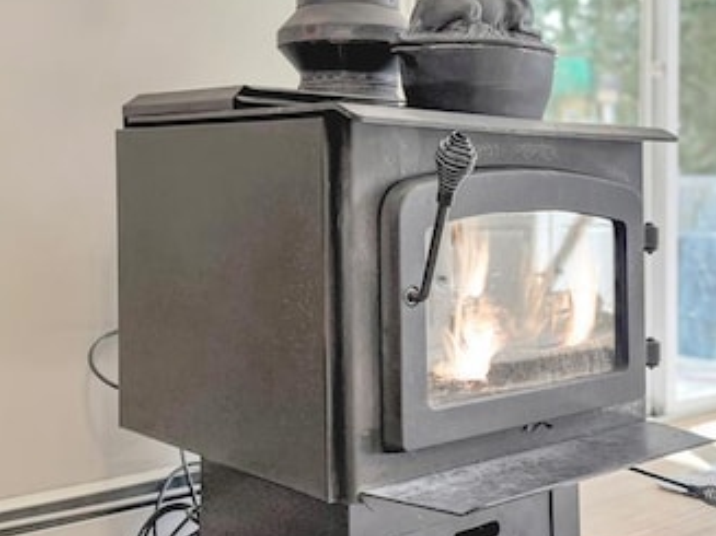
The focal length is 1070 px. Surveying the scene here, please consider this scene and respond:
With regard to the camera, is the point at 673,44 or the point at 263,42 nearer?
the point at 263,42

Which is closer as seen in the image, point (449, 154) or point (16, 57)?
point (449, 154)

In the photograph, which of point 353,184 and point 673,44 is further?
point 673,44

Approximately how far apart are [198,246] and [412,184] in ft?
1.06

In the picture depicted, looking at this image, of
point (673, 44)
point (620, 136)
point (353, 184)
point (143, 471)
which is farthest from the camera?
point (673, 44)

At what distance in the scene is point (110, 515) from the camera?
5.85ft

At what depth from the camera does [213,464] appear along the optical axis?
1.53 metres

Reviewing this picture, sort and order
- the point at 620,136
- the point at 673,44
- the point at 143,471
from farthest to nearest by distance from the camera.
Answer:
the point at 673,44, the point at 143,471, the point at 620,136

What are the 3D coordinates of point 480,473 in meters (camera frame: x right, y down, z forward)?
(0.15, 0.25, 1.31)

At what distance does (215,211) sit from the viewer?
136 cm

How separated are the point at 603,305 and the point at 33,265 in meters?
0.88

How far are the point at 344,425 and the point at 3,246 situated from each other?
0.73 m

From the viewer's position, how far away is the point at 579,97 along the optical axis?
3278mm

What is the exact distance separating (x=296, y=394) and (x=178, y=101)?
0.43 meters

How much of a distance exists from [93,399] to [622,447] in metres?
0.86

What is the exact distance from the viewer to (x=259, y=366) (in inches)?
51.4

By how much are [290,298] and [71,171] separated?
65 cm

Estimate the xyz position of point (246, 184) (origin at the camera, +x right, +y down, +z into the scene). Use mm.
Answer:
(-136, -101, 1313)

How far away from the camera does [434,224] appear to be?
4.06ft

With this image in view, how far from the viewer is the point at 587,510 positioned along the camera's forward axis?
223 cm

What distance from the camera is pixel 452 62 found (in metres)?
1.39

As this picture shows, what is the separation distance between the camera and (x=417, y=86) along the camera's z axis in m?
1.42

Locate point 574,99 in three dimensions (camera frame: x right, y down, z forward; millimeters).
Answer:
(664, -516, 3283)
